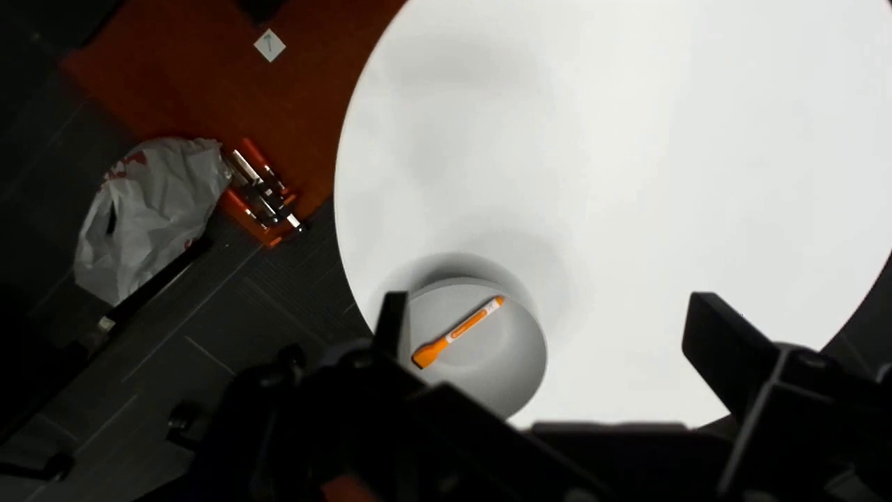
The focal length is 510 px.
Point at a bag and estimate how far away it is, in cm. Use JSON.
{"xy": [150, 208], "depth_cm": 100.4}
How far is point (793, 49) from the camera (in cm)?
48.3
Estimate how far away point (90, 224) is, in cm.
95.0
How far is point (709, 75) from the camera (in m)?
0.489
